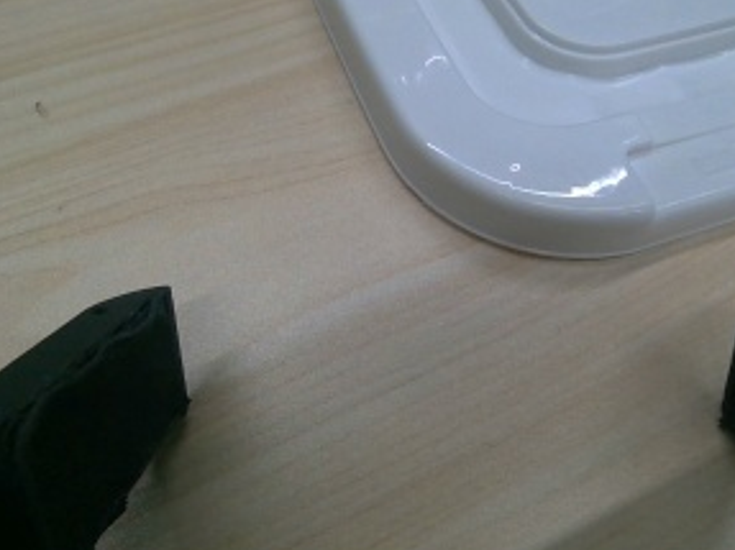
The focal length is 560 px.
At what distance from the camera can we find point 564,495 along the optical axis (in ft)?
0.290

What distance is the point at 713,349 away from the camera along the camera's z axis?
0.098m

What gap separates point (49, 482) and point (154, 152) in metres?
0.082

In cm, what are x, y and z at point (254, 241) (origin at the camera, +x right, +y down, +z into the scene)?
(-2.2, -0.7, 11.4)

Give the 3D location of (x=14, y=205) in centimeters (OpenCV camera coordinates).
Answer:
(-7.4, -1.4, 12.1)

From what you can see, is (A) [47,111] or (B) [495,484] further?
(A) [47,111]

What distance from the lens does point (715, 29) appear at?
11.9cm

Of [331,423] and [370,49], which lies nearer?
[331,423]

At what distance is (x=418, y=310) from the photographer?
0.343 feet

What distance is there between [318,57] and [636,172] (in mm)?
79

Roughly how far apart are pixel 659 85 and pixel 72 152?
130 mm

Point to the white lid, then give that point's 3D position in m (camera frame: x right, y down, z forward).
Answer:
[631, 116], at (0.053, -0.032, 0.108)

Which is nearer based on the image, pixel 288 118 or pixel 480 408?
pixel 480 408

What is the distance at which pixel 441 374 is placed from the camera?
9.9 cm

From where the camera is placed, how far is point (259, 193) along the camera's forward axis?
119 millimetres

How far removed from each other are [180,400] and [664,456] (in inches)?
3.24

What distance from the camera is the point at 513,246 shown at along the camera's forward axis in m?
0.107

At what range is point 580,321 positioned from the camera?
4.00 inches
